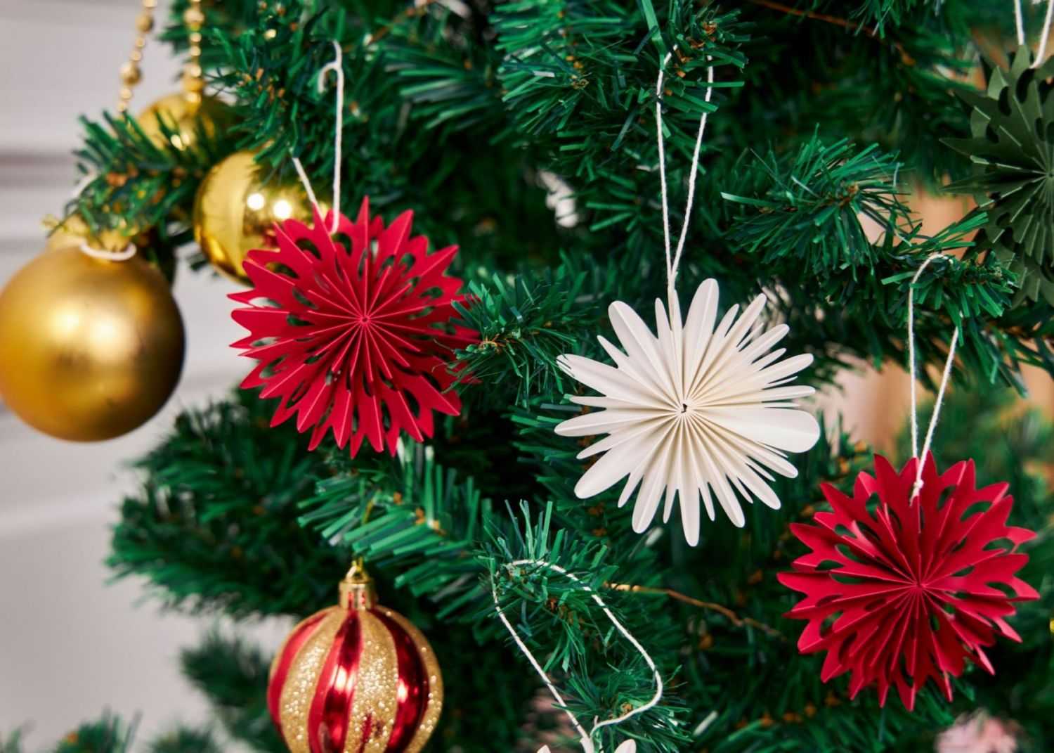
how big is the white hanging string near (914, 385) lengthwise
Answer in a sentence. Based on the photo, the length of the white hanging string near (914, 385) is estimated at 8.5 cm.
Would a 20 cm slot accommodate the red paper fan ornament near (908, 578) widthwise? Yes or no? yes
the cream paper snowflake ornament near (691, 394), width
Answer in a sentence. The true width of the cream paper snowflake ornament near (691, 394) is 8.3 cm.
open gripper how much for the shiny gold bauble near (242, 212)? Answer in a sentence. The span of the shiny gold bauble near (242, 212) from edge to edge is 4.2 cm.
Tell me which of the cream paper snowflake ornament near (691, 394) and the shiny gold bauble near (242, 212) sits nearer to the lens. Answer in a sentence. Checking the cream paper snowflake ornament near (691, 394) against the shiny gold bauble near (242, 212), the one with less depth is the cream paper snowflake ornament.
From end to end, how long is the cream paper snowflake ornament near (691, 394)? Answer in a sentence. Along its longest axis, the cream paper snowflake ornament near (691, 394) measures 16.9 cm.
